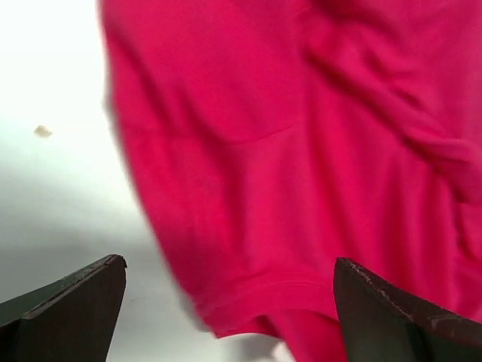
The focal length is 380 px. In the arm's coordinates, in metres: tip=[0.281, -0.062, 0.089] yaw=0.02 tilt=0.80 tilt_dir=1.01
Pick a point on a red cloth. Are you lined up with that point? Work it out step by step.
Red cloth: pixel (304, 127)
Spot straight below the gripper: (170, 226)
Offset right in the image ≈ 0.083 m
Offset up in the image ≈ 0.052 m
Image right, in the arm's axes = (cos(yaw), sin(yaw)) = (cos(0.02), sin(0.02)) = (1.000, 0.020)
Image up, in the arm's axes = (-sin(yaw), cos(yaw)) = (-0.020, 1.000)
Move = offset right × image right + offset up × image up = 0.083 × (1.000, 0.020) + 0.052 × (-0.020, 1.000) = (0.082, 0.054) m
New position = tip + move = (0.281, -0.062) + (0.082, 0.054) = (0.363, -0.008) m
Distance to move = √(0.082² + 0.054²) = 0.098 m
Lined up (within 0.02 m)? 0.098 ≥ 0.02, so no
